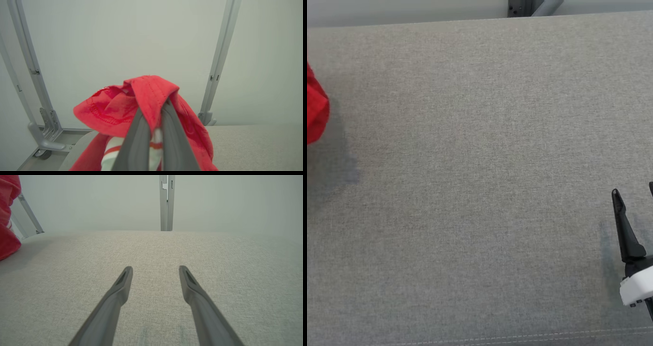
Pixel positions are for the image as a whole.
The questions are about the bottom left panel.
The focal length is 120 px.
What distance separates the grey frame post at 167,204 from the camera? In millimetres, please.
595
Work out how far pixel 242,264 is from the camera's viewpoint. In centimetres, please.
23.5
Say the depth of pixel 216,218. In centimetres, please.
59.1
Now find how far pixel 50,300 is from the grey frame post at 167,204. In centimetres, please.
59.5
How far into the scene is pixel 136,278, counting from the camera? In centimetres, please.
22.0
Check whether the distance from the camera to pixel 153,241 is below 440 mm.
Yes.
